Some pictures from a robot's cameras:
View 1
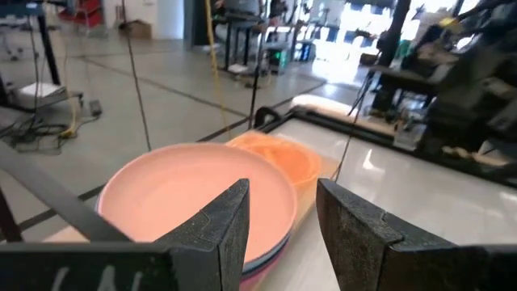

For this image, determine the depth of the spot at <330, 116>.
0.79 m
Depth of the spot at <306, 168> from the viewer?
0.45 m
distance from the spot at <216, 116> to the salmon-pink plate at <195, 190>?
2.63 m
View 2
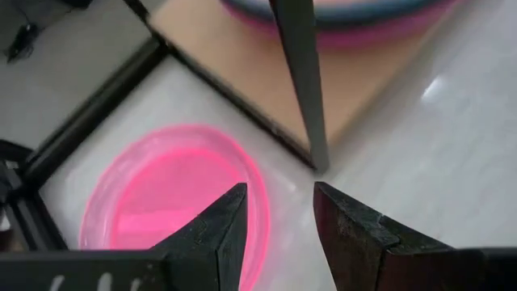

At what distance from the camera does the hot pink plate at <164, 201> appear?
0.22 m
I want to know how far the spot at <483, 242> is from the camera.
0.16 m
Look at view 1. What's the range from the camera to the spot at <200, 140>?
2.38 m
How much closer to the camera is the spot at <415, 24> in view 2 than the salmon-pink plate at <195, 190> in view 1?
0.15 m
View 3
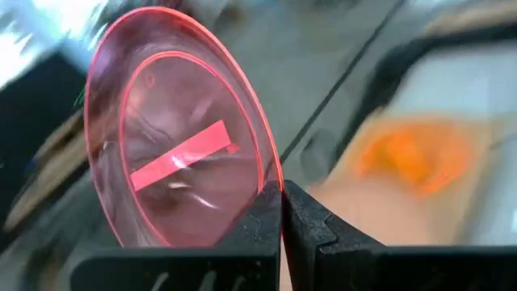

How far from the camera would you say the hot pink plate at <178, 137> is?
0.13 m
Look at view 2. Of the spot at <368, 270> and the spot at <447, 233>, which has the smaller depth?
the spot at <368, 270>
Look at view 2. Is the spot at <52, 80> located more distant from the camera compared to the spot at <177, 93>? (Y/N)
Y
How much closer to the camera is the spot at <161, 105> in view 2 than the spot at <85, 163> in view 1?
1.59 m
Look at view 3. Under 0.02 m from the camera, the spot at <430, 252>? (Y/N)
N
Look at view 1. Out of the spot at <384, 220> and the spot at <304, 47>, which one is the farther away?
the spot at <304, 47>
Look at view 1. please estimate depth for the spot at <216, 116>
2.89 m
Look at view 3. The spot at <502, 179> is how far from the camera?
0.34 m
